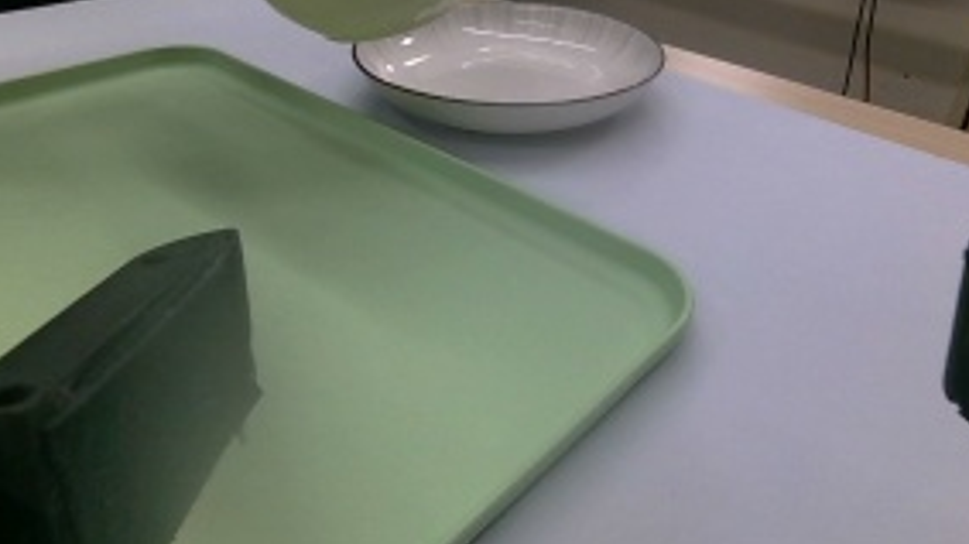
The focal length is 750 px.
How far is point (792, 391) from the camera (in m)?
0.246
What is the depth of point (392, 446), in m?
0.220
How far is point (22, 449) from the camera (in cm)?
5.5
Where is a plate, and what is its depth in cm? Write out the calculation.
Location: (511, 66)
Endpoints: (361, 66), (662, 66)
Span in pixels = 662 - 361 = 301 px
Real span ≈ 17.4 cm
Distance = focal length * real span / span in pixels = 750 * 17.4 / 301 = 43.4 cm
